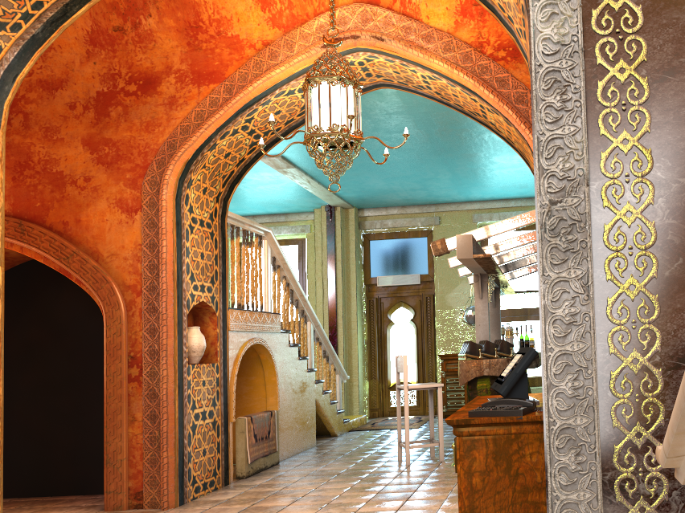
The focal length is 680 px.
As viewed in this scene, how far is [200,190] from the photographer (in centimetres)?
782

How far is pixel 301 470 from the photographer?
8.49 meters

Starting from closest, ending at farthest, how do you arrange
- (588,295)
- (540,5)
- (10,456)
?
(588,295) < (540,5) < (10,456)

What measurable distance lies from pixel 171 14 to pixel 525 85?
3474mm

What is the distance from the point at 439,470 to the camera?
24.9 ft

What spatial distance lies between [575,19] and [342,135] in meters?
2.86

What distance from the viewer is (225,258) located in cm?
830

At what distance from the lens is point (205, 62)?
7406mm

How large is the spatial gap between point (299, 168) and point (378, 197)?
249cm

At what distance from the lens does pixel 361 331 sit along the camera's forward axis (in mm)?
14621

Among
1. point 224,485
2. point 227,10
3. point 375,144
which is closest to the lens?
point 227,10

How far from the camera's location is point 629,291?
2950mm

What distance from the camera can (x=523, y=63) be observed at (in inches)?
255

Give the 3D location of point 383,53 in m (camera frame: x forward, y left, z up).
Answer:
(7.02, -0.39, 2.00)

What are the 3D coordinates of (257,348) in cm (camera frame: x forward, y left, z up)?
(917, 102, -118)

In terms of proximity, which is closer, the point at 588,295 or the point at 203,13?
the point at 588,295

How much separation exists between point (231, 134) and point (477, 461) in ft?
17.4

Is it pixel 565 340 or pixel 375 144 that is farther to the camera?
pixel 375 144

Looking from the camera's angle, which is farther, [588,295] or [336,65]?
[336,65]

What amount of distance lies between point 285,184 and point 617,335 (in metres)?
10.3

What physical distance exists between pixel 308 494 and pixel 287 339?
322cm

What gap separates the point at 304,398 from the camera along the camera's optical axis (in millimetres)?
10348

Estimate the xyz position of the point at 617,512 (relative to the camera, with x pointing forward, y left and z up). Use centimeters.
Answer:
(284, -124, -116)
